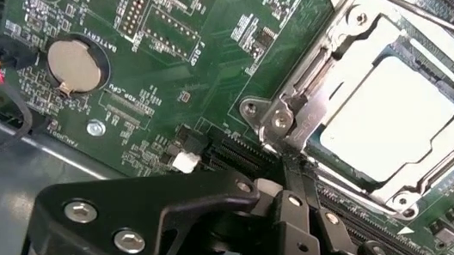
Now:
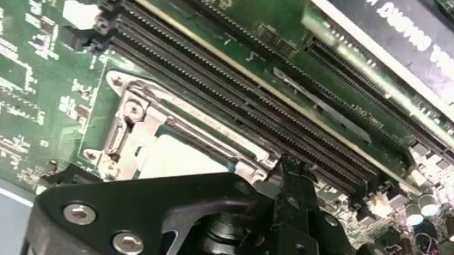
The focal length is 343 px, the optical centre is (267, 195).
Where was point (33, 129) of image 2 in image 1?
[176, 73]
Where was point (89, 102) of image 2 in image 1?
[280, 22]
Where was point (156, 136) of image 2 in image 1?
[375, 63]
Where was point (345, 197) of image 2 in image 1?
out of view
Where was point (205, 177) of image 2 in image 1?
on the gripper
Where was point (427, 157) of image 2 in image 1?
out of view
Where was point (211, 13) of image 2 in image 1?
out of view
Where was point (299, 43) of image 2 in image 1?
out of view
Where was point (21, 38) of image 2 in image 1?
out of view
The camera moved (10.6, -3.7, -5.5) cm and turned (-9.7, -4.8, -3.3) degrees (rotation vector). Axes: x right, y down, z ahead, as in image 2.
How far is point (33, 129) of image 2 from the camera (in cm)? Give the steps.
In image 1: (176, 73)
Lens distortion: small
Without the rotation = (176, 73) rotated by (9.7, 4.8, 3.3) degrees = (209, 1)
Shift in x = 209 - 33 = 176 px
Pixels from centre = 209 - 267 = -58 px
Depth = (focal length * move right - pixels from centre * move ahead) / shift = (343 * 10.6 - (-58) * (-5.5)) / 176 = (3635.8 - 319) / 176 = 3316.8 / 176 = 18.8 cm
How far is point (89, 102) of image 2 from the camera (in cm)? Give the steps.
In image 1: (280, 22)
Lens distortion: small
Without the rotation = (280, 22) rotated by (9.7, 4.8, 3.3) degrees = (325, -58)
Shift in x = 325 - 89 = 236 px
Pixels from centre = 325 - 267 = 58 px
Depth = (focal length * move right - pixels from centre * move ahead) / shift = (343 * 10.6 - 58 * (-5.5)) / 236 = (3635.8 - (-319)) / 236 = 3954.8 / 236 = 16.8 cm
